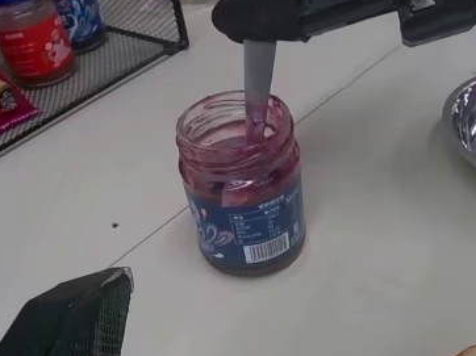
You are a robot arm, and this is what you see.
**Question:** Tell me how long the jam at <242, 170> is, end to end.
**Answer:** Approximately 90mm.

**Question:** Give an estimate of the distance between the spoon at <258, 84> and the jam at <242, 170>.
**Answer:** About 42mm apart.

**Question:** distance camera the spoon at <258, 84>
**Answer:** The spoon at <258, 84> sits about 234mm away.

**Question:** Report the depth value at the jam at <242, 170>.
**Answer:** Depth: 224mm.

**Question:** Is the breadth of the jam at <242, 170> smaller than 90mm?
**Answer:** yes

